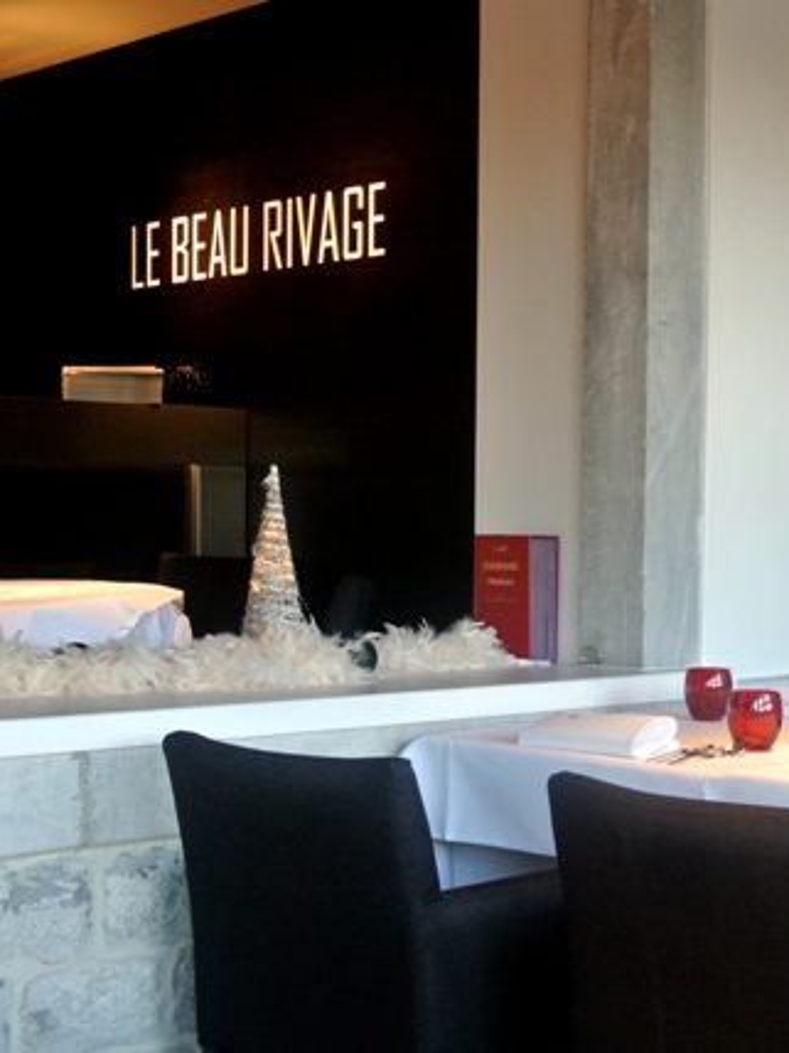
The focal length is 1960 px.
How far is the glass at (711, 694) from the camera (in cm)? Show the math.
Edge pixels: (708, 666), (708, 721)
True size ≈ 10.0 cm
Apparent size = 721 - 666 = 55 px
Distance from the camera = focal length × true size / apparent size = 1960 × 10.0 / 55 = 356.4 cm
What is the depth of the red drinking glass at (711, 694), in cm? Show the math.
Edge pixels: (708, 666), (708, 721)
True size ≈ 10.0 cm
Apparent size = 721 - 666 = 55 px
Distance from the camera = focal length × true size / apparent size = 1960 × 10.0 / 55 = 356.4 cm
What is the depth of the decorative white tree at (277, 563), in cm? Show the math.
Edge pixels: (269, 466), (302, 627)
True size ≈ 29.1 cm
Apparent size = √((302 - 269)² + (627 - 466)²) = 164 px
Distance from the camera = focal length × true size / apparent size = 1960 × 29.1 / 164 = 347.8 cm
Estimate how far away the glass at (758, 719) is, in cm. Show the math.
Edge pixels: (755, 688), (755, 751)
True size ≈ 9.9 cm
Apparent size = 751 - 688 = 63 px
Distance from the camera = focal length × true size / apparent size = 1960 × 9.9 / 63 = 308.0 cm
